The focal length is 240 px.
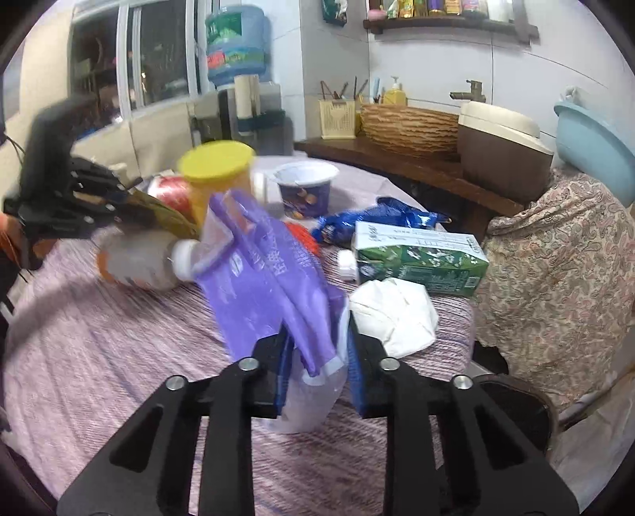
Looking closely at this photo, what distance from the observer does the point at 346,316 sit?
11.4 centimetres

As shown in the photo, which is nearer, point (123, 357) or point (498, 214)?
point (123, 357)

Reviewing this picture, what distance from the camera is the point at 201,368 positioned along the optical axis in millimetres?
156

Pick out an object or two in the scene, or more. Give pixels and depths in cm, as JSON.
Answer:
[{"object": "crumpled white tissue", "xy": [397, 314], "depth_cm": 16.7}, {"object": "yoghurt cup", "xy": [306, 191], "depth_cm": 29.6}, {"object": "blue wrapper", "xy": [377, 218], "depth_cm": 23.5}, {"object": "purple tissue bag", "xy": [270, 286], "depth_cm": 12.1}, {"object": "green carton", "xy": [417, 258], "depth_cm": 18.5}]

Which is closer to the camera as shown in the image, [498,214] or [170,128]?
[498,214]

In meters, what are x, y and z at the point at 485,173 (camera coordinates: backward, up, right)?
(-0.411, 0.178, 0.356)

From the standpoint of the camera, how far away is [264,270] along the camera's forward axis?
12.6cm

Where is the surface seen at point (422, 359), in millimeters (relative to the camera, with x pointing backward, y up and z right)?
(-158, -77, 78)

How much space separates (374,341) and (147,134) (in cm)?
126.5

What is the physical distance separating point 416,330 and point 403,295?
3.1 cm

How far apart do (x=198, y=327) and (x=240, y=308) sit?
81 mm

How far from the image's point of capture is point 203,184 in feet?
0.605

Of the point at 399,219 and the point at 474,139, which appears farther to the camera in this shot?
the point at 474,139

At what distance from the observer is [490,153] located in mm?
371

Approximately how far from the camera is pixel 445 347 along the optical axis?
0.163 m

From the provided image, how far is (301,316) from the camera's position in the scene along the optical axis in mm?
109

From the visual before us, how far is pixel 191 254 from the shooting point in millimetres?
197

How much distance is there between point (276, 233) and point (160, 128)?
1189 millimetres
